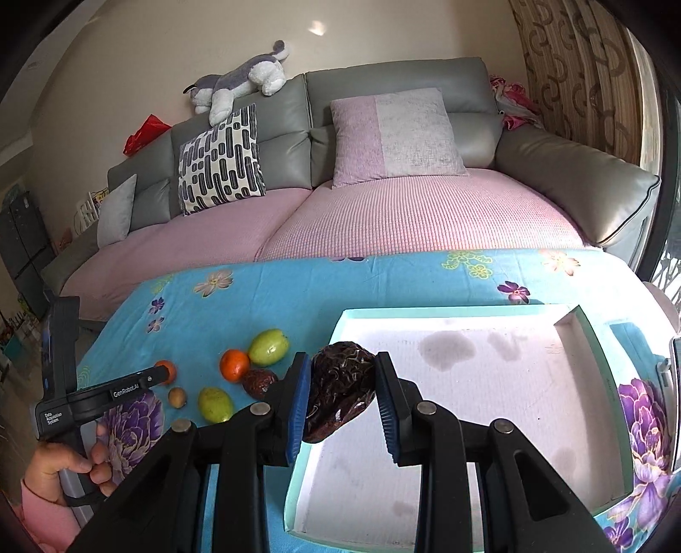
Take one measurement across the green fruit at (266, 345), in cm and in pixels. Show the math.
Actual span ≈ 3.7 cm
Edges: (258, 334), (277, 361)
Span in the image = sqrt((277 - 258)^2 + (361 - 334)^2) = 33 px
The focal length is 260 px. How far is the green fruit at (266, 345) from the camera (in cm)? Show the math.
Depth = focal length * actual span / span in the image = 260 * 3.7 / 33 = 29.2 cm
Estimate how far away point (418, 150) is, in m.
0.646
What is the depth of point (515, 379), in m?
0.204
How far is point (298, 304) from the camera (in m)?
0.361
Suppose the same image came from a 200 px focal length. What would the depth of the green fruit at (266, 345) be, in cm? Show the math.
Depth = focal length * actual span / span in the image = 200 * 3.7 / 33 = 22.4 cm
